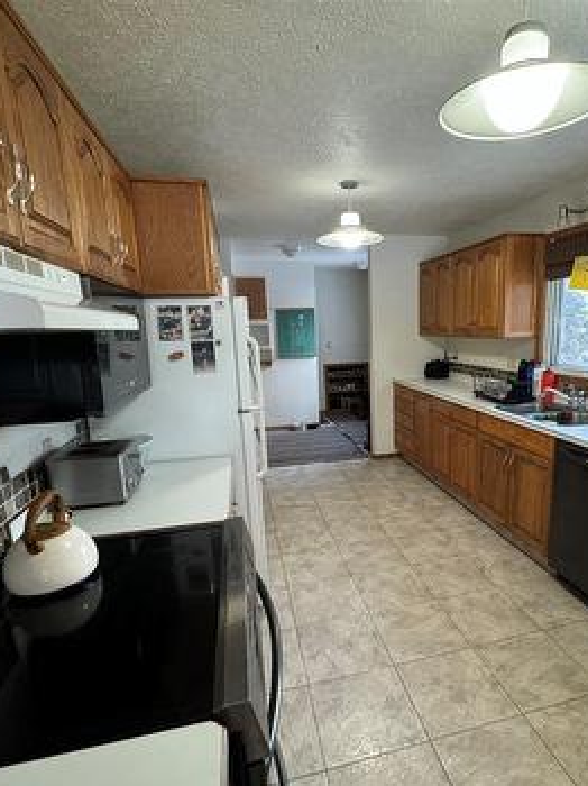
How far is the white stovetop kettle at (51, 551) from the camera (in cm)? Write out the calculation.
Endpoints: (50, 490), (50, 595)
Physical span ≈ 25.2 cm
Span in the image = 595 − 490 = 105 px
Focal length ≈ 450 px
Distance = focal length × physical span ÷ span in the image = 450 × 25.2 ÷ 105 = 108.0 cm
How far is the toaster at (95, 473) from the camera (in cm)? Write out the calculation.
Endpoints: (45, 468), (144, 468)
Physical span ≈ 37.3 cm
Span in the image = 144 − 45 = 99 px
Distance = focal length × physical span ÷ span in the image = 450 × 37.3 ÷ 99 = 169.5 cm
